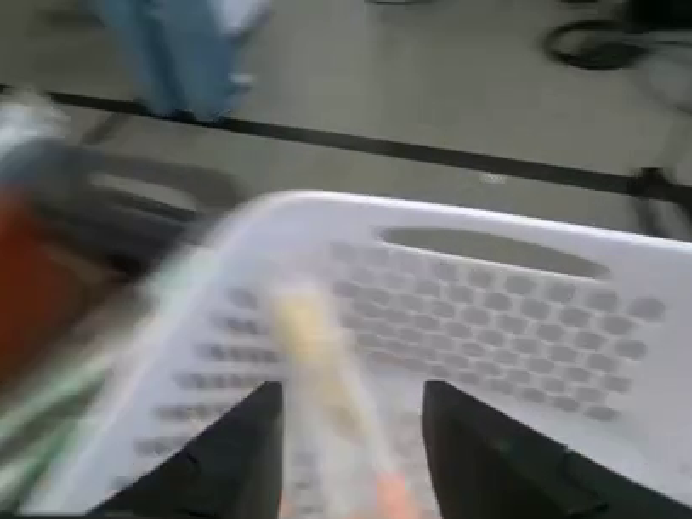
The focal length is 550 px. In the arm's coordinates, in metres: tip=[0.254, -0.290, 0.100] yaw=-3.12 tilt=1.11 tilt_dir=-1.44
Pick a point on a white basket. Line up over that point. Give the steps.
White basket: at (653, 349)
Going straight down, the gripper lands at: (383, 514)
Gap right in the image ≈ 0.078 m
Gap up in the image ≈ 0.030 m
Image right, in the arm's axes = (cos(yaw), sin(yaw)) = (cos(-3.12), sin(-3.12)) = (-1.000, -0.022)
Image up, in the arm's axes = (-sin(yaw), cos(yaw)) = (0.022, -1.000)
Move = gap right × image right + gap up × image up = 0.078 × (-1.000, -0.022) + 0.030 × (0.022, -1.000) = (-0.077, -0.032) m
Goal = tip + move = (0.254, -0.290) + (-0.077, -0.032) = (0.177, -0.322) m
Length of the move = √((-0.077)² + (-0.032)²) = 0.083 m
Lined up before moving (within 0.02 m)? 0.083 ≥ 0.02, so no
